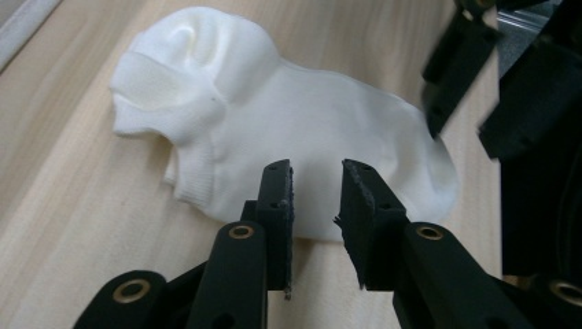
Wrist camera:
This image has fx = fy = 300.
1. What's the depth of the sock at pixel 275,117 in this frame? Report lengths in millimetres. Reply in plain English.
That's 122 mm.
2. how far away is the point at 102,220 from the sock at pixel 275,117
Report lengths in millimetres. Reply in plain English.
Somewhere around 83 mm.
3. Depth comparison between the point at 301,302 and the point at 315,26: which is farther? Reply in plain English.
The point at 315,26 is the farther one.
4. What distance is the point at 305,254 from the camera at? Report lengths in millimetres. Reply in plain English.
Close to 128 mm.
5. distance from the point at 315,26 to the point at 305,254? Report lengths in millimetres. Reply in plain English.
Close to 127 mm.
